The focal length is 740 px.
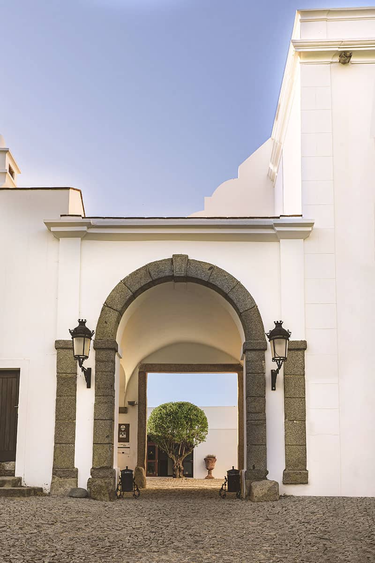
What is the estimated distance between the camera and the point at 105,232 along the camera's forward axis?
10195mm

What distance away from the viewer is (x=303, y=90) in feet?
34.9

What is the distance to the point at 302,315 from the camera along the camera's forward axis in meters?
9.85

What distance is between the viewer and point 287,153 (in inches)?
504

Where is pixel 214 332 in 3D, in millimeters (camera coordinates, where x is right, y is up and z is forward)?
(490, -934, 13453)

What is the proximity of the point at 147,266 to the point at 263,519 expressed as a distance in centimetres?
387

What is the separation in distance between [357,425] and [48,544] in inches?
187

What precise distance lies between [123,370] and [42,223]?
4.75m

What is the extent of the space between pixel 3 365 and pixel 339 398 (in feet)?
14.7

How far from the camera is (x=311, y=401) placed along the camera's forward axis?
31.5 feet

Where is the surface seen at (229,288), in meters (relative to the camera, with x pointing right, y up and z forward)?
(0.58, -0.09, 10.04)

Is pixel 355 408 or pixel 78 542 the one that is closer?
pixel 78 542

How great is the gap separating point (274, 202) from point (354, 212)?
203 inches

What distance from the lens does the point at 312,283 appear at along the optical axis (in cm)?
999

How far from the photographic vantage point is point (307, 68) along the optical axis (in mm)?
10727

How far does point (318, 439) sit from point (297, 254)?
248 centimetres

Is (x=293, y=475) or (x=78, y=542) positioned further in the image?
(x=293, y=475)

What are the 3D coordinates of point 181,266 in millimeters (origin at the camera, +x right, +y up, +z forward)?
(-80, 203, 10141)

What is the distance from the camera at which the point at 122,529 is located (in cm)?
699

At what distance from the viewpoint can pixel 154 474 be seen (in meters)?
21.4
